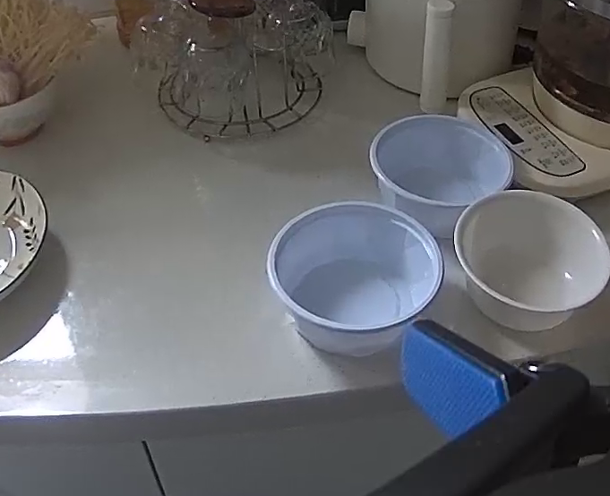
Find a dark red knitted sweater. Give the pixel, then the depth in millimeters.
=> I can't spot any dark red knitted sweater.
